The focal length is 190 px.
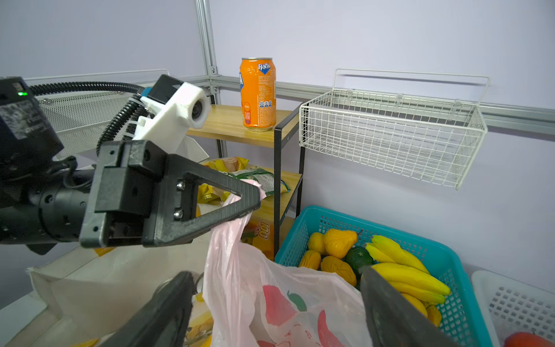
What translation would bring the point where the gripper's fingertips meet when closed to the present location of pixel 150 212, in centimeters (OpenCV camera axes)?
(-9.1, -1.9, 5.1)

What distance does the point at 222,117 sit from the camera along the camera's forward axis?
45.4 centimetres

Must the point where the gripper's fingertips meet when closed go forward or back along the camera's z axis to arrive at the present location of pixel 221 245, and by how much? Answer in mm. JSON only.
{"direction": "forward", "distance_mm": 67}

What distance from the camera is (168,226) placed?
0.14 metres

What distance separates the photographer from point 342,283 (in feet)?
0.82

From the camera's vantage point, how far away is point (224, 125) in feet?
1.34

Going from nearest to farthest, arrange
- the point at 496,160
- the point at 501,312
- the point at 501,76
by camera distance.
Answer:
the point at 501,76, the point at 496,160, the point at 501,312

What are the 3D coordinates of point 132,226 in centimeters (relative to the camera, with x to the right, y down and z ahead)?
(-10.1, 3.9, 13.9)

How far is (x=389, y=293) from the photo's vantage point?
7.4 centimetres

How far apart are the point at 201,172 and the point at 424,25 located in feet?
1.46

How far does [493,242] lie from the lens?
409mm

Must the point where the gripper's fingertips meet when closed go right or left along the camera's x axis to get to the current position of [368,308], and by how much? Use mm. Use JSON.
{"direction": "right", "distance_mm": 44}

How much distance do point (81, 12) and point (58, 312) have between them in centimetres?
56.0

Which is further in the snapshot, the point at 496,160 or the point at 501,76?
the point at 496,160

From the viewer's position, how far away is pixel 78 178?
0.503ft

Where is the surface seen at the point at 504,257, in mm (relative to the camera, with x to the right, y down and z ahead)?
(483, 175, 407)

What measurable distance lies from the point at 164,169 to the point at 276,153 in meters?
0.20

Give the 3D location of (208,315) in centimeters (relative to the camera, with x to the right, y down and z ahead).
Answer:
(-10.7, 22.7, 32.0)

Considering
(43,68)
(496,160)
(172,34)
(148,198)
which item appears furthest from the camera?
(172,34)

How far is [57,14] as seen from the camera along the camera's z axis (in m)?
0.41

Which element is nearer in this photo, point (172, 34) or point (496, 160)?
point (496, 160)

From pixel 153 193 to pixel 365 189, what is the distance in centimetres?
52.5

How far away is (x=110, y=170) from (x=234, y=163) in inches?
15.68

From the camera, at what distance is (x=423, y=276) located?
15.53 inches

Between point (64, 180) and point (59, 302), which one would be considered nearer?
point (64, 180)

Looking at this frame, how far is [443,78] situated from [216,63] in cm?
65.9

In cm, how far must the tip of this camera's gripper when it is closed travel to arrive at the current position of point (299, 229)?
43.2
